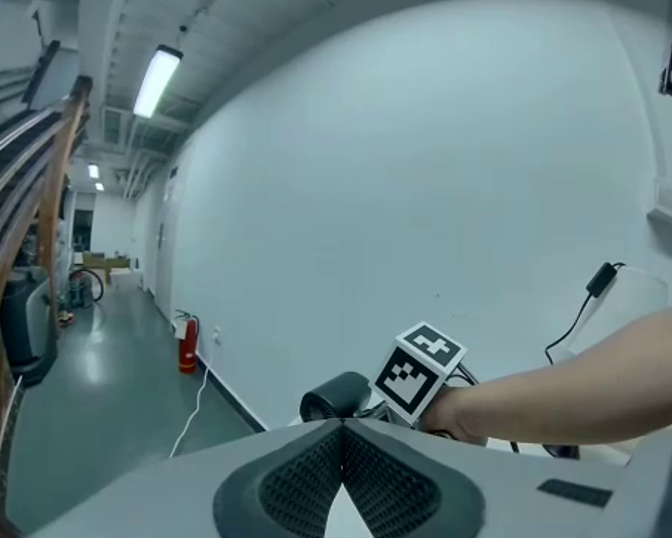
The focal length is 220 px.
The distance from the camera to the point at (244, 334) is 107.8 cm.
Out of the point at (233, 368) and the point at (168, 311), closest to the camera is the point at (233, 368).
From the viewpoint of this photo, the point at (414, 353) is 18.9 cm away.
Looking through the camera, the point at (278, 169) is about 102.2 cm away.
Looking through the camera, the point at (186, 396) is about 114.4 cm away.
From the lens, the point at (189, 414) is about 100.9 cm away.
